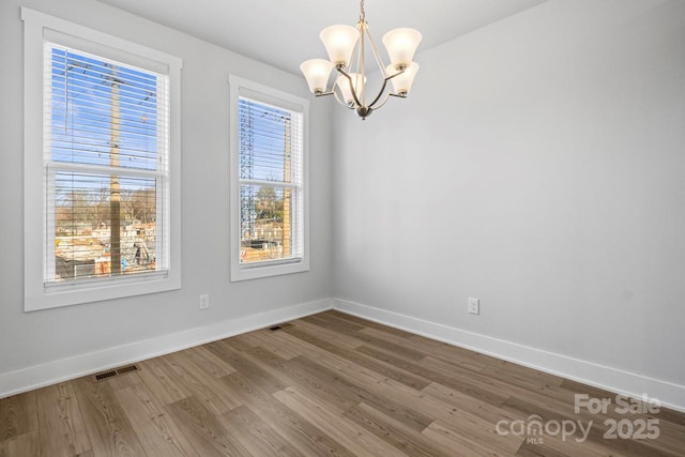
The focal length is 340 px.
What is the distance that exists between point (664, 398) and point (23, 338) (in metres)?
4.09

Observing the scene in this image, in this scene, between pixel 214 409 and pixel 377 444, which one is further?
pixel 214 409

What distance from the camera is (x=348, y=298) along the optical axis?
4004 millimetres

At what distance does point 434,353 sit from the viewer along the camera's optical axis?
9.26 feet

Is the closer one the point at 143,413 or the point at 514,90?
the point at 143,413

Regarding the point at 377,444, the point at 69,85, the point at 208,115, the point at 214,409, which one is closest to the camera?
the point at 377,444

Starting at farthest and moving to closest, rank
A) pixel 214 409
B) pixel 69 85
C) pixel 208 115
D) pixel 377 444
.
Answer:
1. pixel 208 115
2. pixel 69 85
3. pixel 214 409
4. pixel 377 444

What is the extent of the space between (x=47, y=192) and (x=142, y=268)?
828mm

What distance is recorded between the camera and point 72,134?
240 centimetres

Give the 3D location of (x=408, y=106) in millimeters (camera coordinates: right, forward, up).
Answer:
(649, 3328, 1202)

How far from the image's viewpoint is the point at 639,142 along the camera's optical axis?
6.98 ft

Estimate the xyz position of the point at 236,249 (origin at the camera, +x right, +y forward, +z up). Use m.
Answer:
(-1.03, 3.28, -0.21)

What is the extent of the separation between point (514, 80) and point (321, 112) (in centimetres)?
212

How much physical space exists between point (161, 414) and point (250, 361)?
2.58 feet

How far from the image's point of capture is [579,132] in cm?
234

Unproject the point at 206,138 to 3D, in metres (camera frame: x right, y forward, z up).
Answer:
(-1.24, 3.07, 0.82)

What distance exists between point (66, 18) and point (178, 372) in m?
2.62

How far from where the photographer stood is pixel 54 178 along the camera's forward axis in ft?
7.70

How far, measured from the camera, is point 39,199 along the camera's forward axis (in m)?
2.26

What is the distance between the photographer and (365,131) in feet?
12.2

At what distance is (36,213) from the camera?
2.25 metres

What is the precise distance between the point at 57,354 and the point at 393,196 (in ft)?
9.87

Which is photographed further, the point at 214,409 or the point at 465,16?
the point at 465,16
